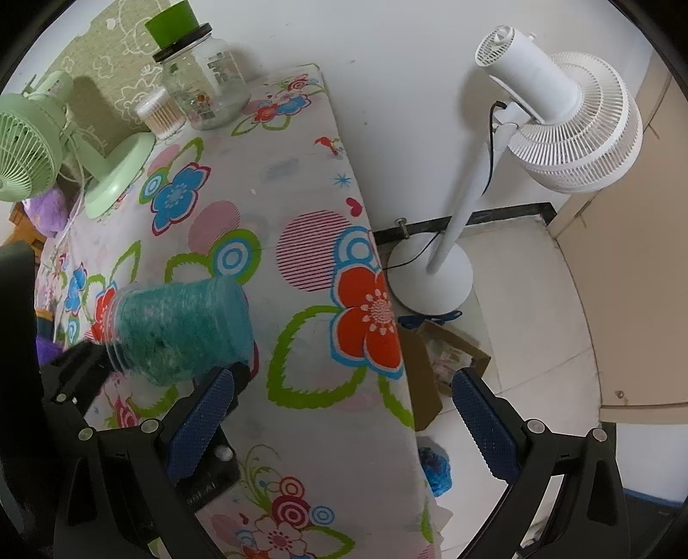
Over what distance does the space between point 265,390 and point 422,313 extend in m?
0.774

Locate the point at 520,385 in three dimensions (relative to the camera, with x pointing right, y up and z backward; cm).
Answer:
(64.9, -33.2, -76.3)

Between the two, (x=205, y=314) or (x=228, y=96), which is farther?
(x=228, y=96)

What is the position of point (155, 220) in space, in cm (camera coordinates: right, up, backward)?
(-20.6, 8.1, -23.1)

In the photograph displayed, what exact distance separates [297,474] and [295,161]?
0.828ft

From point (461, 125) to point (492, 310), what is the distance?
0.653 metres

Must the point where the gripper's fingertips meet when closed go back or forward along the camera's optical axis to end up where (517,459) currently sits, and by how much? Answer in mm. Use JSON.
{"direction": "back", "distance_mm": 75}

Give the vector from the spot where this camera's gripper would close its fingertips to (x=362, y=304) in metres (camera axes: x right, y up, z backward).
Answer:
(0.012, 0.030, -0.043)

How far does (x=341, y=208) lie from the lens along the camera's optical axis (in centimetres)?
19.7

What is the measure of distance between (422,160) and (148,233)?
0.607m

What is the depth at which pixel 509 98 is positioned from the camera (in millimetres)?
259

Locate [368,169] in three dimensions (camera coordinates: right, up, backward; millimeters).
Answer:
(66, 306, -595)

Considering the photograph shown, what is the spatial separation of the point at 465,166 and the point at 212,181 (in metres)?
0.650

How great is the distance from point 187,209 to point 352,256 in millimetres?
178

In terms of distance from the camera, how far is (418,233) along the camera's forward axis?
92.8 cm

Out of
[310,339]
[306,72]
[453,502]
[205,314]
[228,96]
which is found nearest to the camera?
[205,314]

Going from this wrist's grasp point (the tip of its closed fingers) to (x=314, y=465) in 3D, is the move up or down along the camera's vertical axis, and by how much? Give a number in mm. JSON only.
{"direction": "down", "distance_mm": 73}

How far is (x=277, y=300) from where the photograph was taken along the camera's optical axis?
0.593ft

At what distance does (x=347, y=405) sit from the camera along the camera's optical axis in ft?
0.503

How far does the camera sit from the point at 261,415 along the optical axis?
0.517 feet

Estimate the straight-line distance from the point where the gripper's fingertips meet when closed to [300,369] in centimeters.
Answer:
4.6

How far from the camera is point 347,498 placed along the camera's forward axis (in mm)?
133

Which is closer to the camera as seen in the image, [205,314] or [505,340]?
[205,314]

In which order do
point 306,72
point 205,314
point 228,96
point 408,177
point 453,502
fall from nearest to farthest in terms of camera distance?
point 205,314 < point 228,96 < point 306,72 < point 408,177 < point 453,502

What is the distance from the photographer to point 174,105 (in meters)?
0.263

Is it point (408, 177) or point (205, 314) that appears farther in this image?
point (408, 177)

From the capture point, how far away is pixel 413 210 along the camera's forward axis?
79.6 cm
